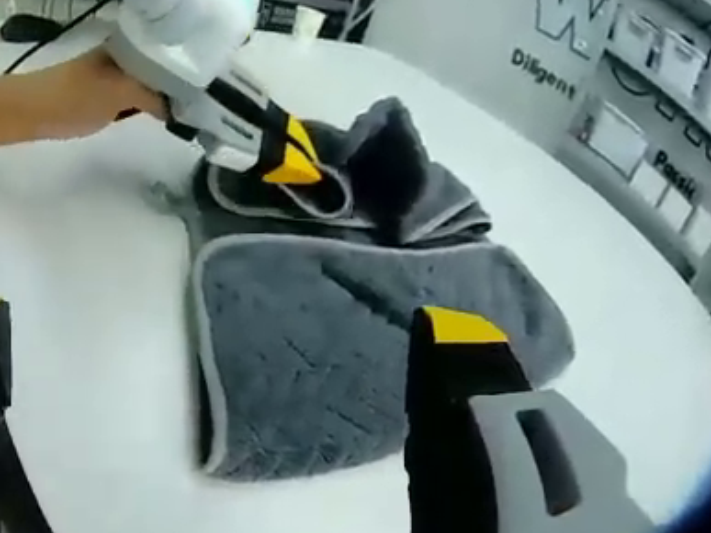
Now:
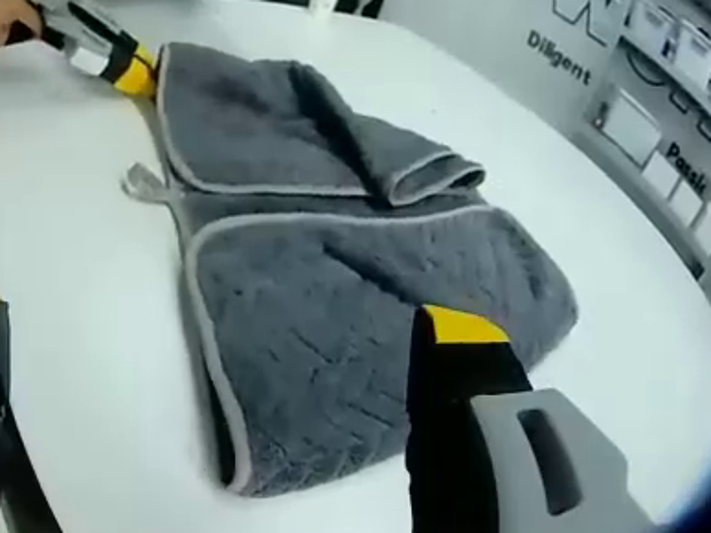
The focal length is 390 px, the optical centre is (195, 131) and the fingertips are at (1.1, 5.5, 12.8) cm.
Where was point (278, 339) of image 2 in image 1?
[267, 343]
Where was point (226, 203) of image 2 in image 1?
[238, 221]
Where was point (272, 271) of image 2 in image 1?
[272, 284]
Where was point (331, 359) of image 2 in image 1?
[315, 364]
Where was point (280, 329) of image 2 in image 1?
[271, 335]
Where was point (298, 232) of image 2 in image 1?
[301, 252]
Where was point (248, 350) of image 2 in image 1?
[239, 348]
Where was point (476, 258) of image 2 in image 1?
[473, 290]
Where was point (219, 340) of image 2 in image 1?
[214, 340]
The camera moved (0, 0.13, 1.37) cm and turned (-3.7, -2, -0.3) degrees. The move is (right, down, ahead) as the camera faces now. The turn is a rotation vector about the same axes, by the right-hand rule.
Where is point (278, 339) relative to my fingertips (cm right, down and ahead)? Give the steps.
In image 1: (267, 343)
Lens distortion: too large to triangulate
Depth by eye ≈ 17.1 cm
Right of the camera ≈ 4.1 cm
Down from the camera ≈ 10.4 cm
From the fingertips = (right, down, depth) - fingertips = (4.1, 10.4, 17.1) - (1.1, 5.5, 12.8) = (3.0, 4.9, 4.3) cm
Would closing now pinch that exact spot? no
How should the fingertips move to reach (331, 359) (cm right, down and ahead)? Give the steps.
In image 1: (315, 364)
Lens distortion: too large to triangulate
Depth by eye ≈ 16.5 cm
Right of the camera ≈ 6.9 cm
Down from the camera ≈ 11.6 cm
From the fingertips = (right, down, depth) - fingertips = (6.9, 11.6, 16.5) - (1.1, 5.5, 12.8) = (5.8, 6.1, 3.7) cm
Would closing now pinch that exact spot? no
